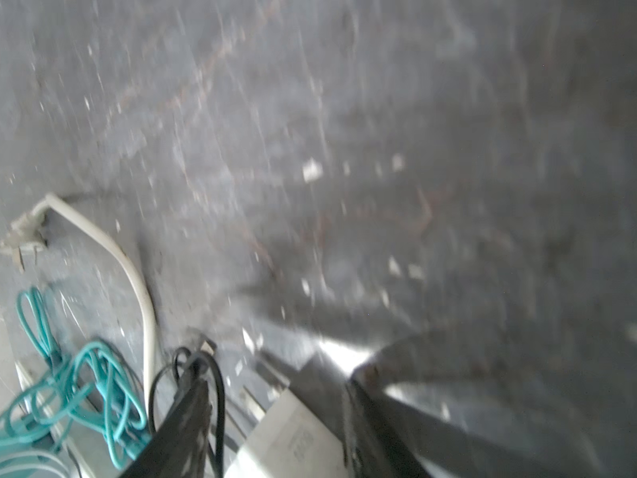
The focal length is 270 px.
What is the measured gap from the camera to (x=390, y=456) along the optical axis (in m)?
0.064

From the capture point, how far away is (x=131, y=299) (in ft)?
0.528

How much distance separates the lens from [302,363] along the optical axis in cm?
10.6

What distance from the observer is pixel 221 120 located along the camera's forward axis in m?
0.099

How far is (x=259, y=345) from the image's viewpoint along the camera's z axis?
0.115 meters

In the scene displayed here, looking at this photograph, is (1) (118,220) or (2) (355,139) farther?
(1) (118,220)

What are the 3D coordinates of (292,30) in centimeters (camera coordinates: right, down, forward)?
(-0.9, -6.0, 8.1)

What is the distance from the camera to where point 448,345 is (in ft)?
0.268

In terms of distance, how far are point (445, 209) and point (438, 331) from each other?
0.032 m

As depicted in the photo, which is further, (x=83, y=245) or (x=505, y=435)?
(x=83, y=245)

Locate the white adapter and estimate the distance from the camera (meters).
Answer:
(284, 438), 0.097 meters

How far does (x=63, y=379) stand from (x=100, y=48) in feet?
0.803

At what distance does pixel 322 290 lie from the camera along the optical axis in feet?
0.313

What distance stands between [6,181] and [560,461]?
438 mm

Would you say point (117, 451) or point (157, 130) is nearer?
point (157, 130)

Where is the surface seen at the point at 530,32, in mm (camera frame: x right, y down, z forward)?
(42, -39, 62)

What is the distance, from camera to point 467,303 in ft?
0.253

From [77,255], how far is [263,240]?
0.630ft
